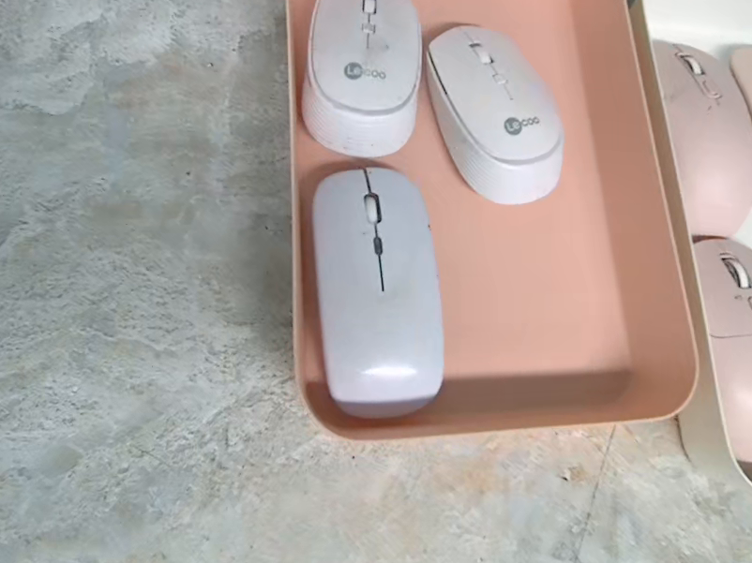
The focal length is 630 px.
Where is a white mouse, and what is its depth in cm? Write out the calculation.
Pixel: (373, 235)
Opposite edges: (317, 298), (439, 286)
Span in the image = √((439 - 317)² + (298 - 286)²) = 123 px
Actual span ≈ 5.5 cm
Distance from the camera = focal length × actual span / span in the image = 630 × 5.5 / 123 = 28.2 cm
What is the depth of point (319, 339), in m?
0.292
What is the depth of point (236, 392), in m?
0.283
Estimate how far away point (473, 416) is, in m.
0.297
